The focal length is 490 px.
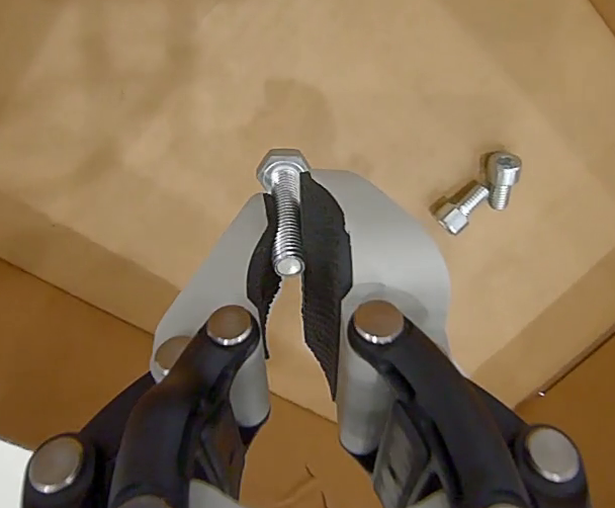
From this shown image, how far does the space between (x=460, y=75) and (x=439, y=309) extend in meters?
0.10

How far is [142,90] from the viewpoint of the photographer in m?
0.15

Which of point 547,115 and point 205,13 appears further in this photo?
point 547,115

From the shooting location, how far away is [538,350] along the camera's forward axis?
238mm

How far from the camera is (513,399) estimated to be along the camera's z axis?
255 millimetres

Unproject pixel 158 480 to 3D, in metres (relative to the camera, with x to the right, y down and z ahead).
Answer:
(-0.020, 0.030, 0.067)

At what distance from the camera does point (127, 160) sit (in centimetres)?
16.6

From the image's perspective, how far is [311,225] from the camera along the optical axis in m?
0.12

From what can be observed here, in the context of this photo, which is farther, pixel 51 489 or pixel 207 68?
pixel 207 68

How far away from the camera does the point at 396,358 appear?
0.08 metres

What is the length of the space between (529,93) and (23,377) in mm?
192

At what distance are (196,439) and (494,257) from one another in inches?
6.40

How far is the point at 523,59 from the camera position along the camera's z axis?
161mm

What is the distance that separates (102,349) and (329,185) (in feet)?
0.37

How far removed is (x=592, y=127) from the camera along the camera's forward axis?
6.96 inches

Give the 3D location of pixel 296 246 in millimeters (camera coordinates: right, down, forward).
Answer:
(-4, -2, 127)

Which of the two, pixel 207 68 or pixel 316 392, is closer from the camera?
pixel 207 68

